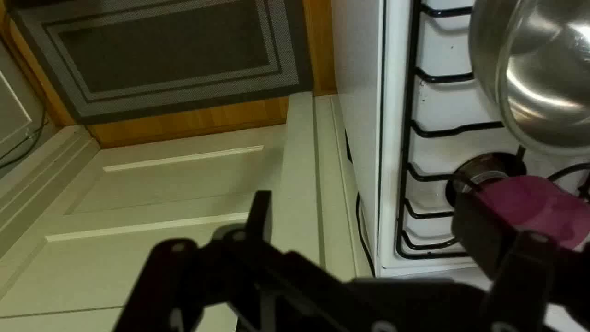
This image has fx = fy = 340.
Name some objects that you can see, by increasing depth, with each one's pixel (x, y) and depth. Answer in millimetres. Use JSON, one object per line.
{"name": "metal bowl", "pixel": [530, 58], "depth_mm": 319}
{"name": "white gas stove", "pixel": [416, 117], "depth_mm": 380}
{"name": "white door", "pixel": [75, 268], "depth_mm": 931}

